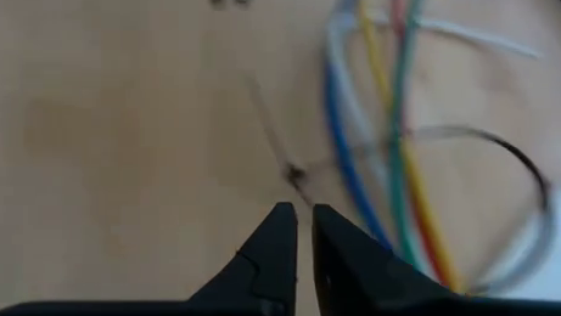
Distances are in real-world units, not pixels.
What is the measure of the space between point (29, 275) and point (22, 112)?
59 mm

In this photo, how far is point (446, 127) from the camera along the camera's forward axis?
0.226m

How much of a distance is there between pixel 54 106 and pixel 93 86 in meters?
0.017

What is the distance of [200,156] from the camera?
0.159 metres

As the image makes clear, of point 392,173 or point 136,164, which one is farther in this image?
point 392,173

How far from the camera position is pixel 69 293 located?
0.120 m

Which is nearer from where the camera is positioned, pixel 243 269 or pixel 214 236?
pixel 243 269

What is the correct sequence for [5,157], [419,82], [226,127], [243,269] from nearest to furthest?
[243,269], [5,157], [226,127], [419,82]

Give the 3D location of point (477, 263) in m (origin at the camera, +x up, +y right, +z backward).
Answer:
(-0.050, 0.093, -0.192)

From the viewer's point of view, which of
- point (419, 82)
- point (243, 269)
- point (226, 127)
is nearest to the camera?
point (243, 269)

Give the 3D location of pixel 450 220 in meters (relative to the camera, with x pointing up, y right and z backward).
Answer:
(-0.030, 0.082, -0.197)

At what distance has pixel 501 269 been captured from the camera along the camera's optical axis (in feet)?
0.644

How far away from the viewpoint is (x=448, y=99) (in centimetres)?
23.9

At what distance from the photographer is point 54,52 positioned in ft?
0.498

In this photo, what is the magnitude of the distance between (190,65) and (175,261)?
0.088 meters

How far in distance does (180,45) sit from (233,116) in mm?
42

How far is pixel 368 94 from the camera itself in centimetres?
21.3

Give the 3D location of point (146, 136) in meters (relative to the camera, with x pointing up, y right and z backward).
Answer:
(0.008, -0.053, -0.153)

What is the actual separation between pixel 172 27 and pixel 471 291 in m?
0.182

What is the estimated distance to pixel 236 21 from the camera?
200 millimetres

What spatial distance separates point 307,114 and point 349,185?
0.039 meters

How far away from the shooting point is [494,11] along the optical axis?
1.036 ft

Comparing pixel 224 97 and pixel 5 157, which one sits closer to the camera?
pixel 5 157
